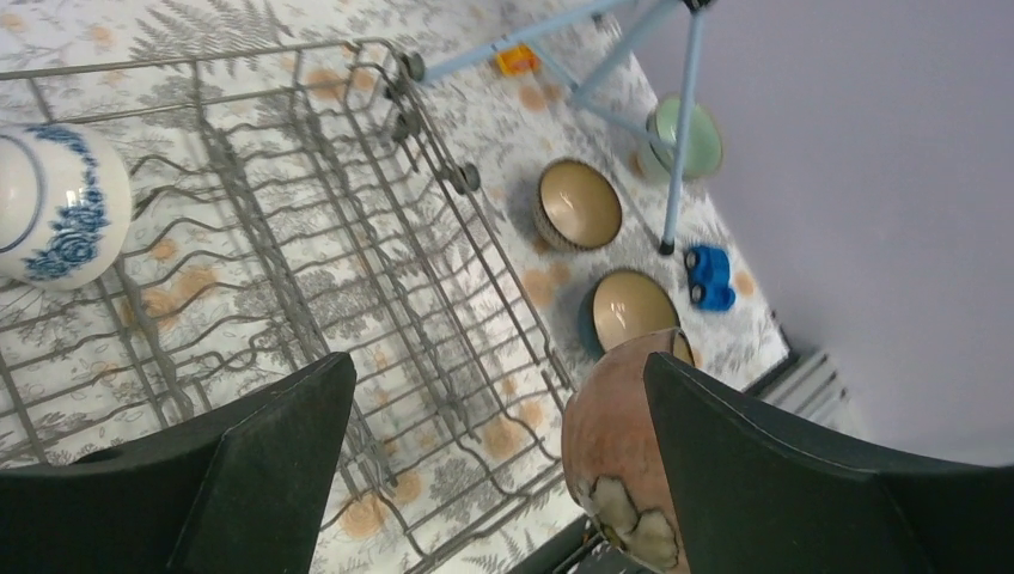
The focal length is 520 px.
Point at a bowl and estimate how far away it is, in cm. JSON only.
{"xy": [65, 179], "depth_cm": 32.3}
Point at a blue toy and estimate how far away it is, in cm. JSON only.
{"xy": [706, 257], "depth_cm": 69.6}
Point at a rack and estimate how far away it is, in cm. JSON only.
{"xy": [311, 248], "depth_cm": 48.2}
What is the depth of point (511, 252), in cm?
58.7
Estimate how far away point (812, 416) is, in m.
0.744
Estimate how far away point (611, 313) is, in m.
0.602
